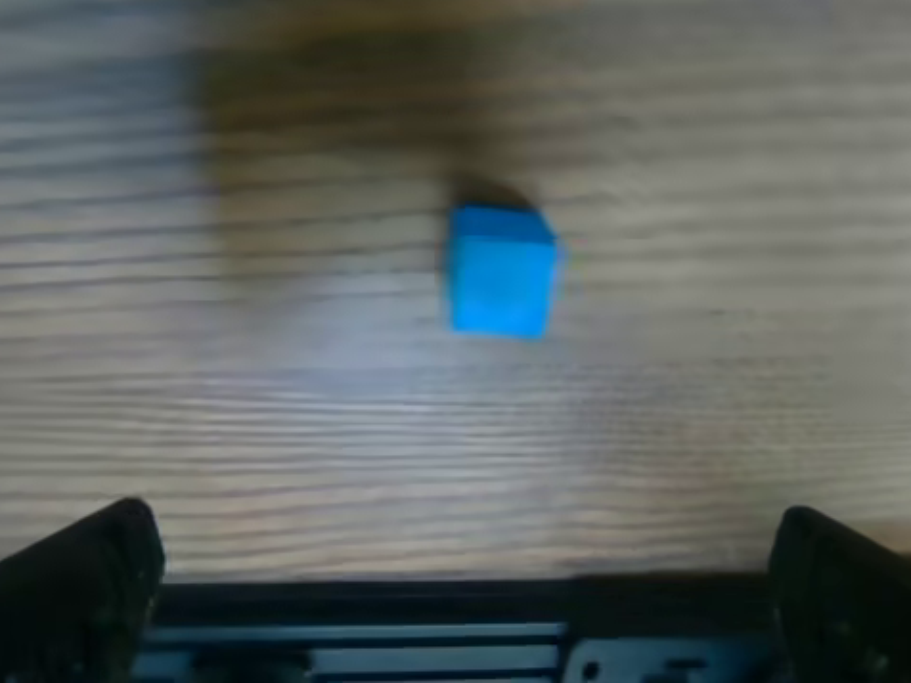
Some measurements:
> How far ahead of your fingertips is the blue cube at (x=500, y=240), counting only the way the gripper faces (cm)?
7.0 cm in the pointing direction.
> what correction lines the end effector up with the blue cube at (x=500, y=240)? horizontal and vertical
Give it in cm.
0.7 cm to the right and 2.5 cm up to line up with the blue cube at (x=500, y=240).
